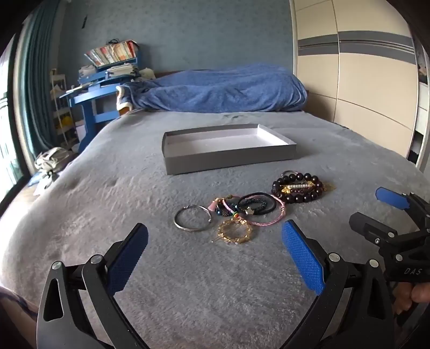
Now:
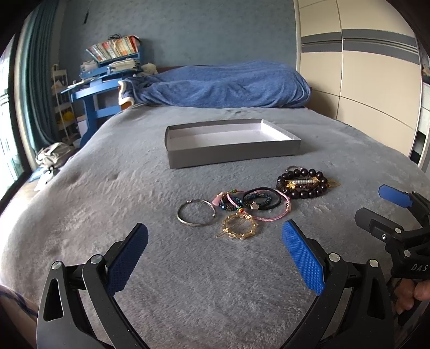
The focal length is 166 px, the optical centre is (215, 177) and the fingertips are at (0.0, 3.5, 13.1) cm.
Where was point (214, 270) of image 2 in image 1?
[210, 274]
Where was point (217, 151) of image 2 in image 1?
[214, 156]
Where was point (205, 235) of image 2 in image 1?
[201, 240]
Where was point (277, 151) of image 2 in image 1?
[273, 155]
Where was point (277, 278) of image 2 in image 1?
[271, 281]
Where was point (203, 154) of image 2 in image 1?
[200, 160]
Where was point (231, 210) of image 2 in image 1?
[226, 215]
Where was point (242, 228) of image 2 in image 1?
[237, 233]
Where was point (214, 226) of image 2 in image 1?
[210, 231]
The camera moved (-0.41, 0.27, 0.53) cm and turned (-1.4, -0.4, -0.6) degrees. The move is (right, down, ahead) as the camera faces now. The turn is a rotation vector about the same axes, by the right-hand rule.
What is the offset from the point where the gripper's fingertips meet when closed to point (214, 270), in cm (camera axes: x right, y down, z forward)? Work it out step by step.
In image 1: (210, 274)
Lens distortion: too large to triangulate
Depth by eye ~ 13.4 cm
Right of the camera ~ 0.0 cm
Down from the camera ~ 8.4 cm
From the fingertips = (right, down, depth) - fingertips = (0.0, 8.4, 13.4) - (0.0, 3.5, 13.1) = (0.0, 4.9, 0.3) cm
Between the fingers? no
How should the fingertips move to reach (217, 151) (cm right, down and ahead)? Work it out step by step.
In image 1: (214, 156)
Lens distortion: small
Corrected for the turn = (214, 156) rotated by (1.4, 0.4, 0.6) degrees = (215, 152)
Parallax in x = 215 - 217 = -2 px, too small to triangulate
Depth by eye ~ 29.4 cm
Right of the camera ~ 0.4 cm
Down from the camera ~ -4.8 cm
From the fingertips = (right, down, depth) - fingertips = (0.4, -4.8, 29.4) - (0.0, 3.5, 13.1) = (0.4, -8.3, 16.3) cm
Between the fingers? no
